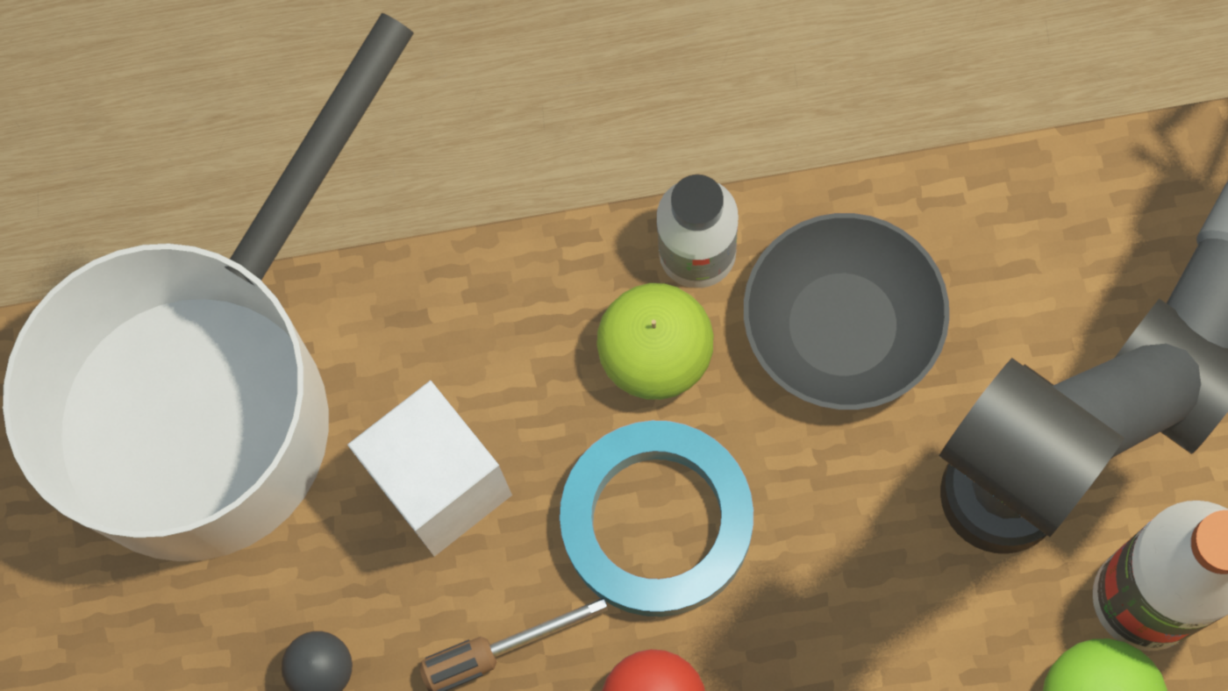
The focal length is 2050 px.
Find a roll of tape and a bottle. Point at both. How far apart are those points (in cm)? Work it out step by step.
Roll of tape: pixel (626, 454), depth ≈ 120.0 cm
Bottle: pixel (697, 231), depth ≈ 117.4 cm
Offset in the image plane ≈ 13.5 cm
Depth offset = 120.0 - 117.4 = 2.6 cm
Distance = √(offset in the image plane² + depth offset²) = √(13.5² + 2.6²) = 13.7 cm
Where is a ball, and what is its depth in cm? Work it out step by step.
Pixel: (317, 663)
Edge pixels: (282, 660), (351, 660)
Apparent size = 351 - 282 = 69 px
Real size ≈ 3.9 cm
Distance = focal length · real size / apparent size = 2050 · 3.9 / 69 = 115.9 cm
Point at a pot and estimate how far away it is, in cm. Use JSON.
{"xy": [186, 371], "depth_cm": 124.5}
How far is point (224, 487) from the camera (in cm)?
122.5
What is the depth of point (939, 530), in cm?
120.4
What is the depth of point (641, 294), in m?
1.19
